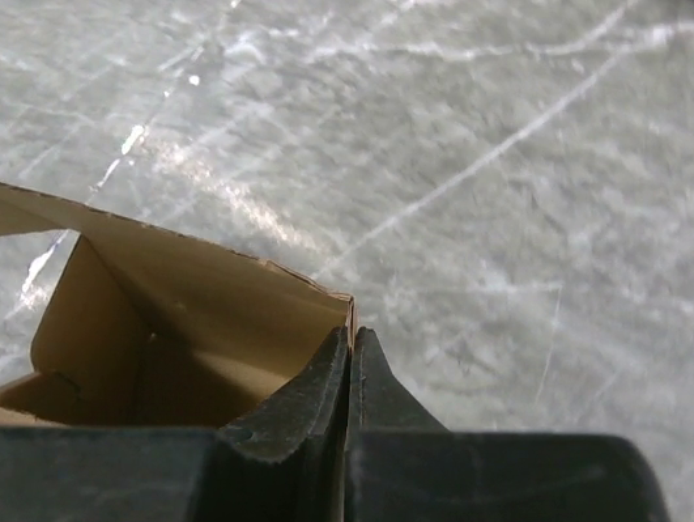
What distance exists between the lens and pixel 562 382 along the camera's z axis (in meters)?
0.27

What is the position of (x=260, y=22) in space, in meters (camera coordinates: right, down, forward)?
(-0.052, -0.145, 0.319)

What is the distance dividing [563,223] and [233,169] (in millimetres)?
193

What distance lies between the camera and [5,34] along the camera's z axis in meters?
0.32

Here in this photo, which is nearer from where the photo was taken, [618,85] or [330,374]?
[330,374]

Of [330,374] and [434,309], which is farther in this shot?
[434,309]

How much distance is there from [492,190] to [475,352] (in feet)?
0.31

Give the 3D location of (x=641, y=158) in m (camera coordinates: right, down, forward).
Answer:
(0.173, -0.060, 0.294)

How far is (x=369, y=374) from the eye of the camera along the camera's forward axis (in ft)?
0.34

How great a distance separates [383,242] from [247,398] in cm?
11.2

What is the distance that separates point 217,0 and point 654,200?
0.29 meters

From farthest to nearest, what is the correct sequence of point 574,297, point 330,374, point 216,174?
1. point 216,174
2. point 574,297
3. point 330,374

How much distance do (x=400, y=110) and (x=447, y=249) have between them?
0.287ft

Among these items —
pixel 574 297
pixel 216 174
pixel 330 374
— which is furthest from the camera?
pixel 216 174

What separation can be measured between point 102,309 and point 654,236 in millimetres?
289

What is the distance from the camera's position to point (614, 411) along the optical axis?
269 mm

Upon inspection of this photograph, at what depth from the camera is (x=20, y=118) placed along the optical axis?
314 millimetres

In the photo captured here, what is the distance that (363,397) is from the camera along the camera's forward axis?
92 millimetres

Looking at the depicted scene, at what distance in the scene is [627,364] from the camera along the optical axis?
10.75 inches

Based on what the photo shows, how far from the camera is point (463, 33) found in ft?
1.03

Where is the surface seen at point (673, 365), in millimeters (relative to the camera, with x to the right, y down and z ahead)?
(181, 58, 272)

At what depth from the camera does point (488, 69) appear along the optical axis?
1.010ft

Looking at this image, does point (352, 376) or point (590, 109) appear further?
point (590, 109)
